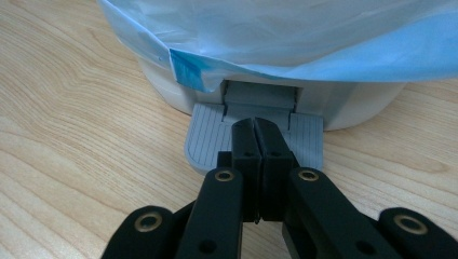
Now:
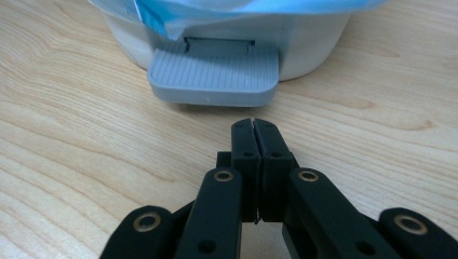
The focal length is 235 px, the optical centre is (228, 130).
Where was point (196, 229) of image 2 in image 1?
on the gripper
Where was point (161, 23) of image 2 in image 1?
[198, 73]
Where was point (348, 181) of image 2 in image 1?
out of view
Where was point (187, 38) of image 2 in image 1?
[224, 81]
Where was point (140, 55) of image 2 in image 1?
[170, 96]
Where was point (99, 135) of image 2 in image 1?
[119, 187]
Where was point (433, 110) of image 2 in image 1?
out of view
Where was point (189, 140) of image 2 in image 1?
hidden
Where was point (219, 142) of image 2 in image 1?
hidden
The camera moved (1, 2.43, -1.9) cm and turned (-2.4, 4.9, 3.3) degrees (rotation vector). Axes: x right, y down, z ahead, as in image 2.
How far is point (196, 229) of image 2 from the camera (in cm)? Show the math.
In image 1: it moves with the camera, so can't triangulate
Depth ~ 5.2 cm
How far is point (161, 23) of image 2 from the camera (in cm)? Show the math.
In image 1: (198, 73)
Lens distortion: small
Corrected for the turn = (198, 73) rotated by (2.4, -4.9, -3.3) degrees = (173, 64)
Parallax in y = 64 - 23 = 41 px
Pixels from centre = 64 - 130 = -66 px
Depth = (focal length * move down - pixels from centre * move ahead) / parallax = (235 * 2.43 - (-66) * (-1.9)) / 41 = (571.05 - 125.4) / 41 = 445.65 / 41 = 10.9 cm
